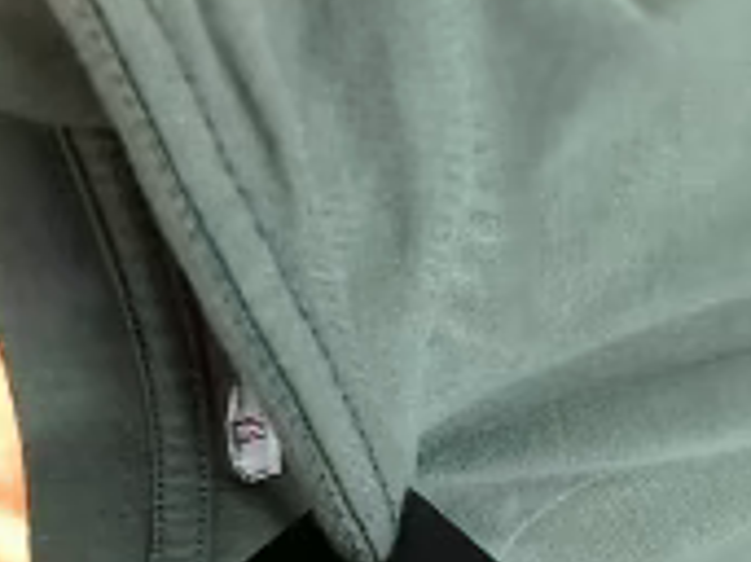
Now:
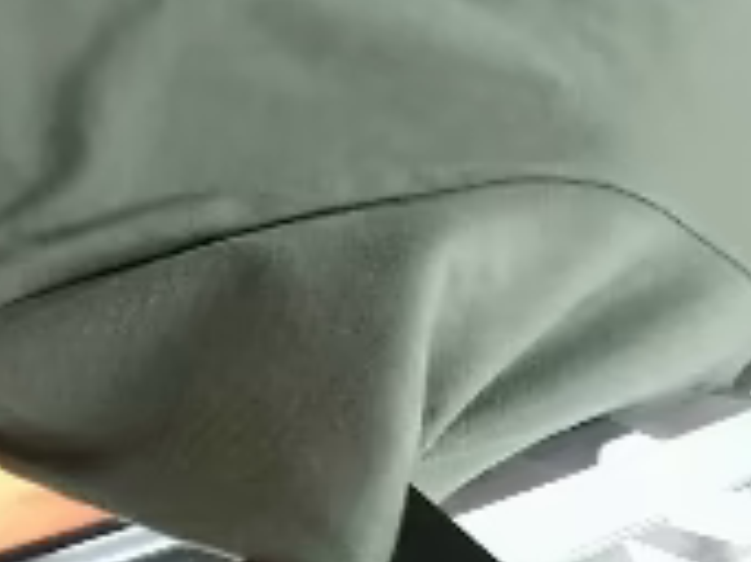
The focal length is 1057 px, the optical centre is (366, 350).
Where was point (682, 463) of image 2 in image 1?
out of view
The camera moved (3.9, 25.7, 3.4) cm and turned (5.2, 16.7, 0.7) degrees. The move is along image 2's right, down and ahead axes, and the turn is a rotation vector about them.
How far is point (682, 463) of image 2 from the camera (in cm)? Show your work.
Same point in image 1: out of view, so can't triangulate
Estimated depth: about 45.3 cm
